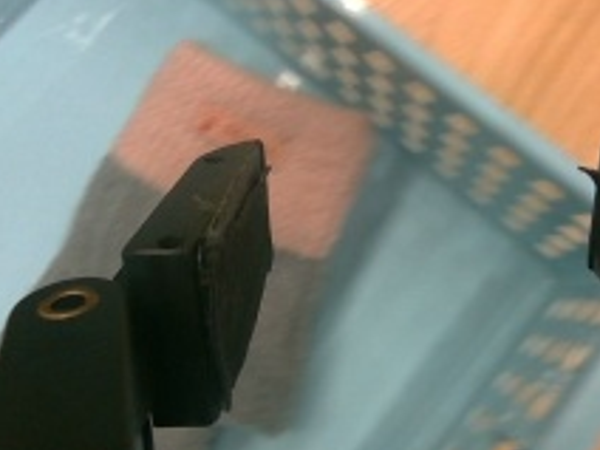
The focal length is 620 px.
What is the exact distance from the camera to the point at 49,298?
3.11 inches

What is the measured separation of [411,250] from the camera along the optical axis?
0.767 ft

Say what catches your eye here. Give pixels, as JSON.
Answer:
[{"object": "pink-and-grey sponge block", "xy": [273, 162]}]

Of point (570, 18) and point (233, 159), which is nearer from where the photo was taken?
point (233, 159)

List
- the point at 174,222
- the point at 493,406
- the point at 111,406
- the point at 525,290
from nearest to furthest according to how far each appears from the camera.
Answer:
the point at 111,406 → the point at 174,222 → the point at 493,406 → the point at 525,290

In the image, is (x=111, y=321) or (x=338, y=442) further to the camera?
(x=338, y=442)

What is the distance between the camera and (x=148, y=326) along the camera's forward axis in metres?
0.08

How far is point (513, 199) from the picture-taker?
18.8 centimetres

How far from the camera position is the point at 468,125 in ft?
0.55

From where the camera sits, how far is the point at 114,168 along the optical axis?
0.717ft

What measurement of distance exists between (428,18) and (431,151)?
7.2 centimetres

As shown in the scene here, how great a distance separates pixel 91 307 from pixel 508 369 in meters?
0.17

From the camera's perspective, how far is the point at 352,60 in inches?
7.53

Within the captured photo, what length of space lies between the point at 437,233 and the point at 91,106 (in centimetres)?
15.2

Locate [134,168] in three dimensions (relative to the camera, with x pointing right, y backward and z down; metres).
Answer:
(-0.054, -0.216, -0.019)

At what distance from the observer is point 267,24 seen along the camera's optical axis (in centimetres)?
22.4

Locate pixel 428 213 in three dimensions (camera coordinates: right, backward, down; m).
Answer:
(0.050, -0.235, -0.004)

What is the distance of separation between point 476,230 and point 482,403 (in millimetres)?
63
